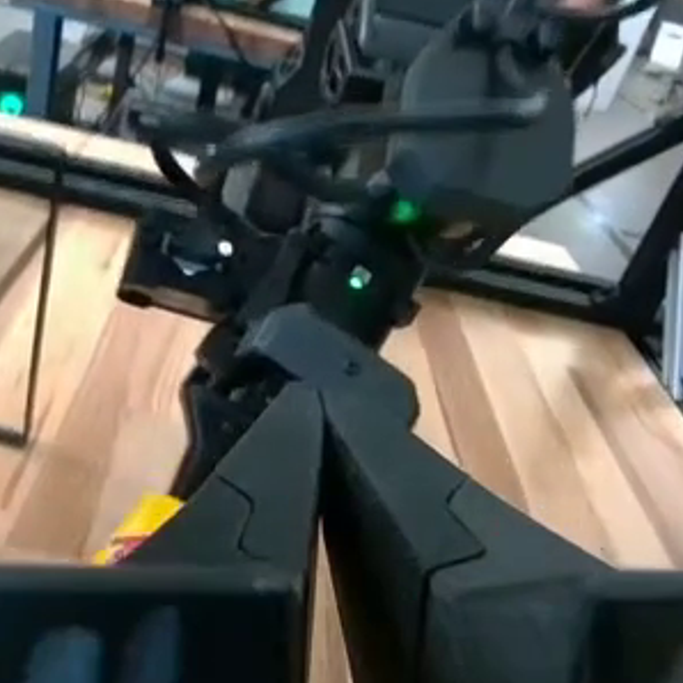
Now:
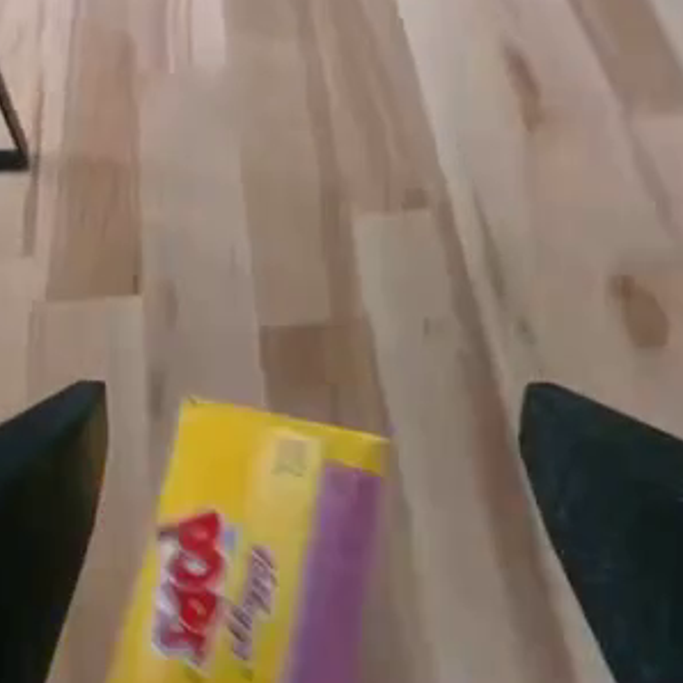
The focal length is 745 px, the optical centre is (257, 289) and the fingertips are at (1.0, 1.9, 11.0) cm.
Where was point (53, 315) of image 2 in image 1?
[6, 556]
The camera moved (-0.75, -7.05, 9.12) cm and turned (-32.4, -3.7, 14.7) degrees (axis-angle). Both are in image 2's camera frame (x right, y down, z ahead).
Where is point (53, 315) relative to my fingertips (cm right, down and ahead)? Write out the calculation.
Same point in image 1: (6, 556)
Lens distortion: small
Corrected for the turn = (6, 556) rotated by (32.4, 3.7, -14.7) degrees = (89, 170)
Shift in y = 170 - 315 = -145 px
Pixels from centre = 170 - 289 = -119 px
Depth = (focal length * move down - pixels from centre * move ahead) / shift = (745 * (-7.05) - (-119) * 9.12) / (-145) = (-5252.25 - (-1085.28)) / (-145) = -4166.97 / (-145) = 28.7 cm
Right of the camera = (x - centre x) * depth / focal length = (53 - 257) * 28.7 / 745 = -7.9 cm
Down from the camera = (y - centre y) * depth / focal length = (315 - 289) * 28.7 / 745 = 1.0 cm
Offset = (right, down, depth) - fingertips = (-7.9, 1.0, 28.7) - (1.0, 1.9, 11.0) = (-8.9, -0.9, 17.7) cm
Would closing now pinch that exact spot? no
